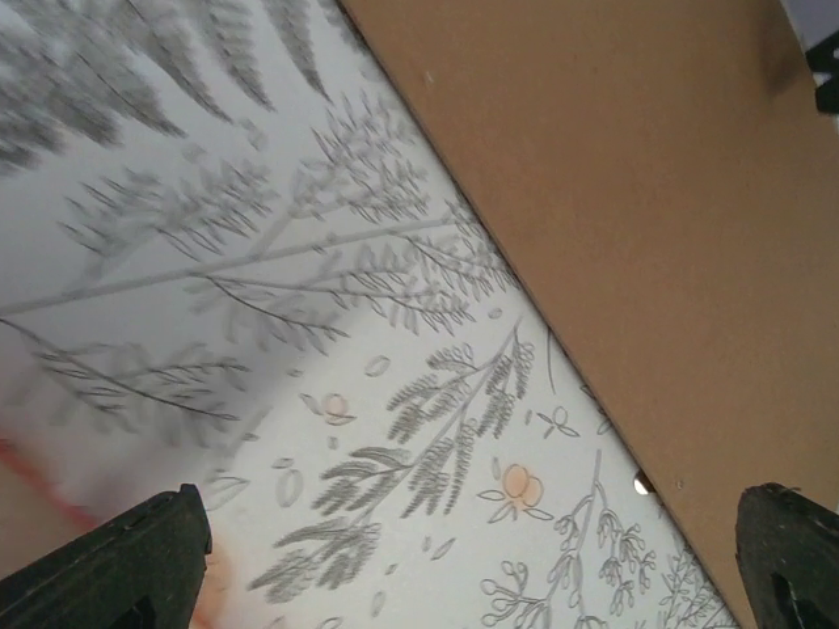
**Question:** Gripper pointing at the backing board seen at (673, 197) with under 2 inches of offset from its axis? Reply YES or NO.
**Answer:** NO

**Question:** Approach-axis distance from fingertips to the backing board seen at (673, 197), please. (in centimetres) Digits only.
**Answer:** 18.4

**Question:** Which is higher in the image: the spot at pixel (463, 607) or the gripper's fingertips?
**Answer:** the gripper's fingertips

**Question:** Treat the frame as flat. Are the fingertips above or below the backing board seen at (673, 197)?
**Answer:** below

